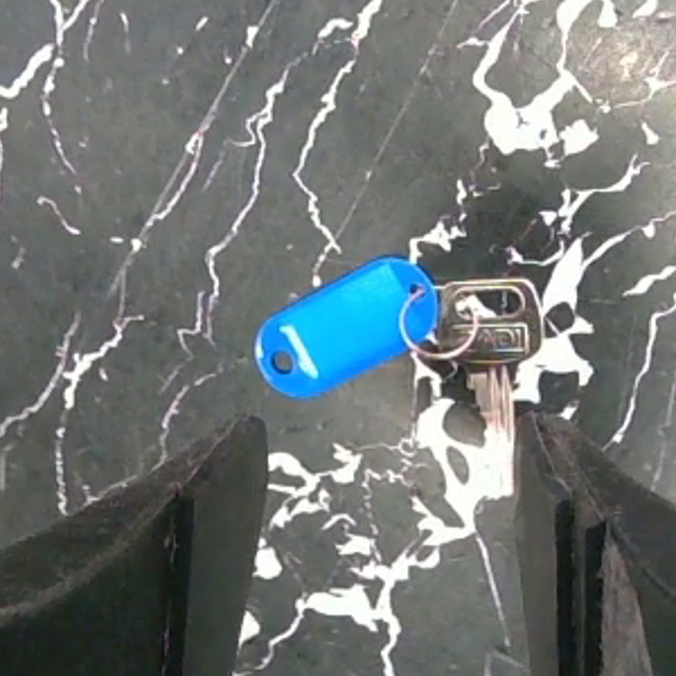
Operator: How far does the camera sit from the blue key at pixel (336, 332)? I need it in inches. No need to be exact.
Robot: It's 8 in away.
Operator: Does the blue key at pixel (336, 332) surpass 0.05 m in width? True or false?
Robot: false
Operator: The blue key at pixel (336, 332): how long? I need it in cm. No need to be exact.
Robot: 5 cm or so.
